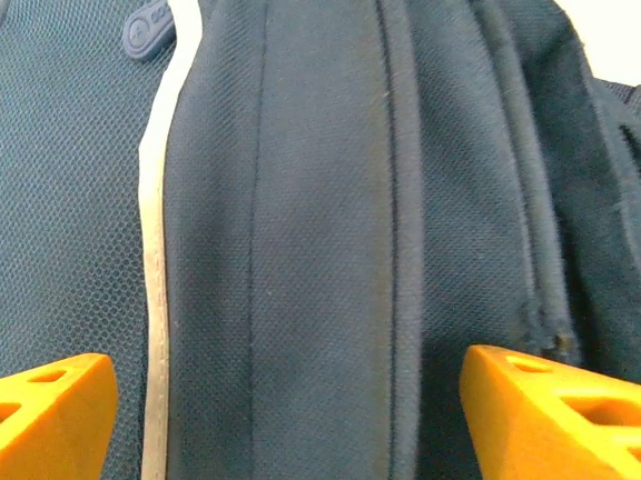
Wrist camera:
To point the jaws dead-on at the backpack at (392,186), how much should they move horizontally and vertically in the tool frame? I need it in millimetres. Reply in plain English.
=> Aligning the claw with the backpack at (392,186) in the gripper's own frame takes 20mm to the right and 38mm up.
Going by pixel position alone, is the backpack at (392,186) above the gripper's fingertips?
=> Yes.
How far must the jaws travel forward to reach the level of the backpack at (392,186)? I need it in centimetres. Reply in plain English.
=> The axial distance from the jaws to the backpack at (392,186) is 1.3cm.
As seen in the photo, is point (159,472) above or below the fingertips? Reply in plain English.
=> In the photo, point (159,472) is below the fingertips.
